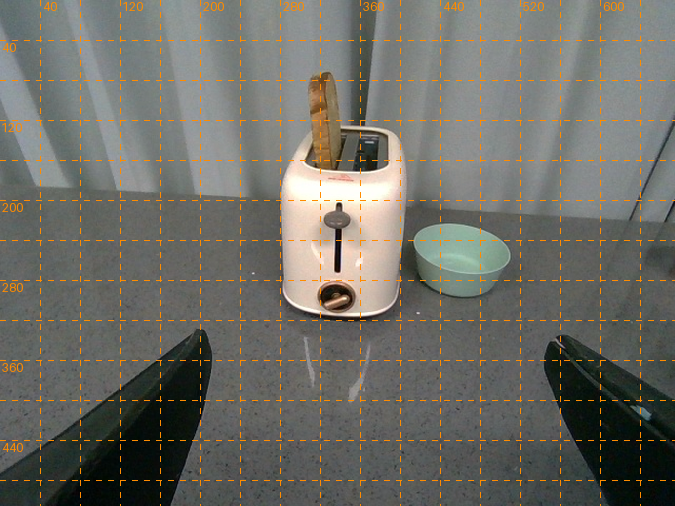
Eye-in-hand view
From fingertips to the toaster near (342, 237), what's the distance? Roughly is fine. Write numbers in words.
thirty centimetres
